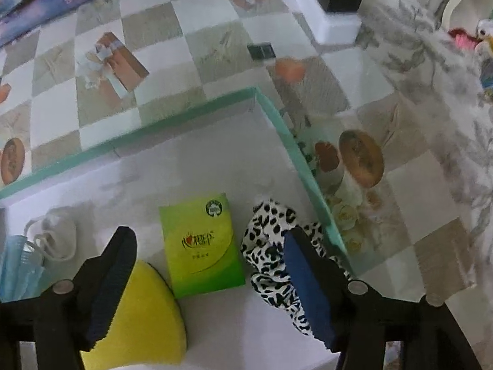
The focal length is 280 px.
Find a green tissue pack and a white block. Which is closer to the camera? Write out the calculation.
Green tissue pack: pixel (201, 246), depth ≈ 17.5 cm
White block: pixel (331, 28), depth ≈ 24.0 cm
Comparison: 17.5 < 24.0
Answer: green tissue pack
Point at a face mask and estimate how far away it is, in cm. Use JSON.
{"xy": [19, 269], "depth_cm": 15.7}
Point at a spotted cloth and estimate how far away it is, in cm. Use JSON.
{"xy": [262, 246], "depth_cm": 16.2}
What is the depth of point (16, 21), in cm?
30.8
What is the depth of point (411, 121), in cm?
21.6
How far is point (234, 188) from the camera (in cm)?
21.2
